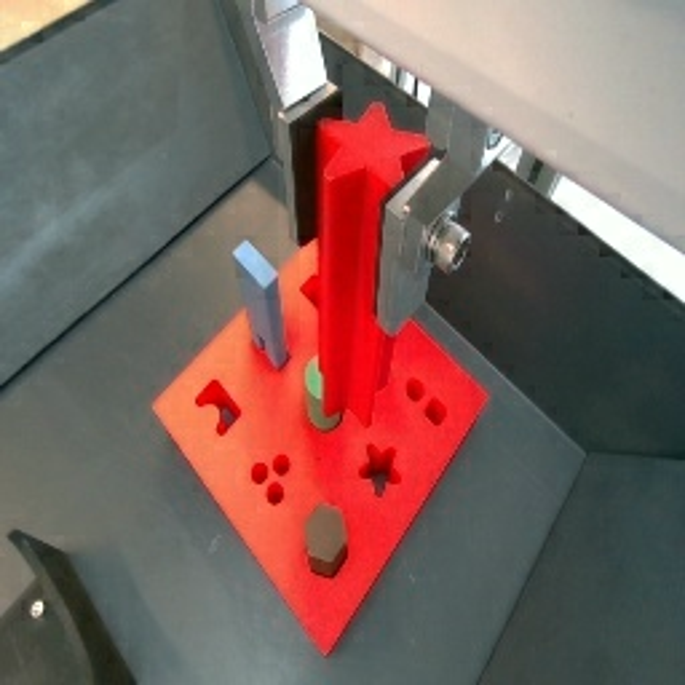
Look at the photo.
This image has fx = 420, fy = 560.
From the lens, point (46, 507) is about 16 inches away.
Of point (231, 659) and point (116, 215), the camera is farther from point (116, 215).
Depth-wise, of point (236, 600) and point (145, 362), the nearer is point (236, 600).
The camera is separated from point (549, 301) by 16 inches.
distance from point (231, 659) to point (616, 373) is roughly 16 inches
